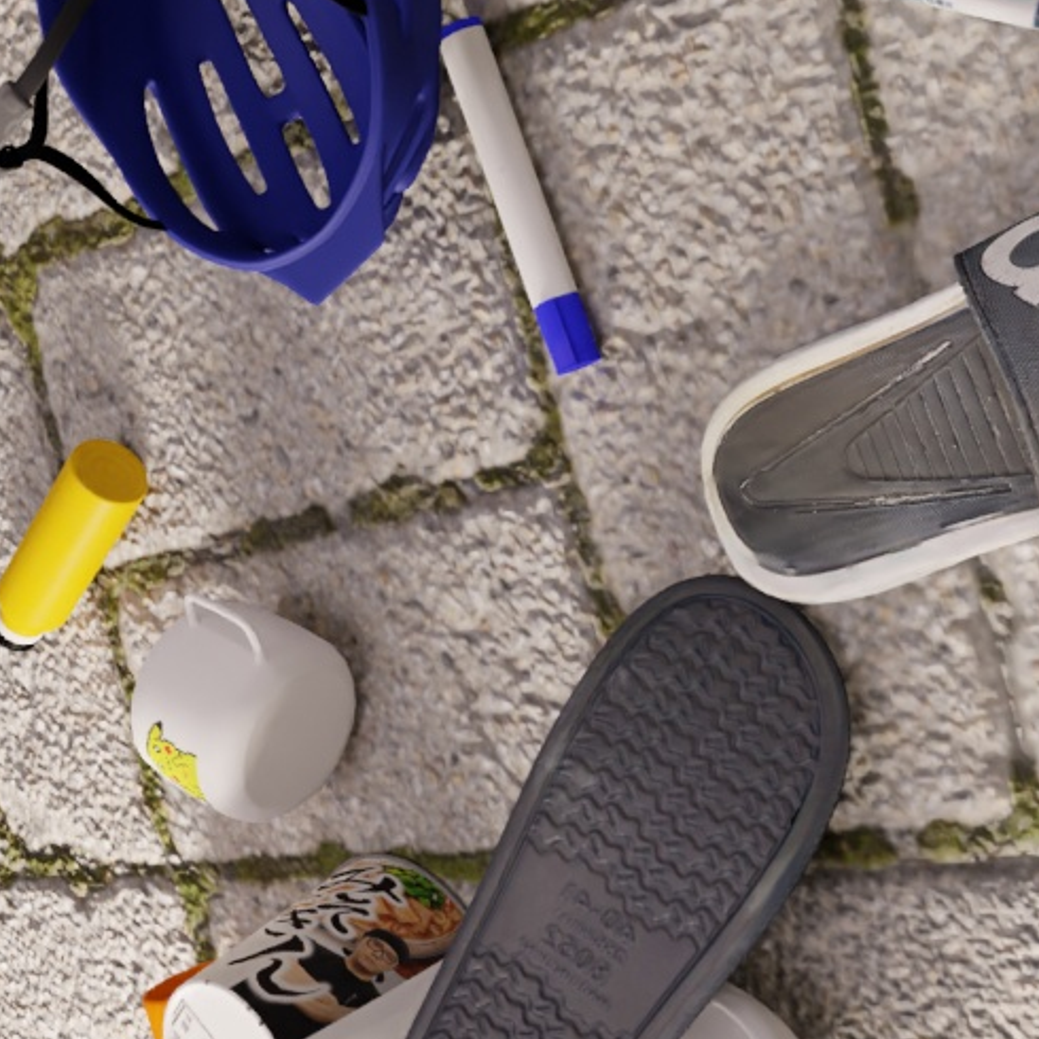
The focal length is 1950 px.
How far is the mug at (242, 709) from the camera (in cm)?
90.5
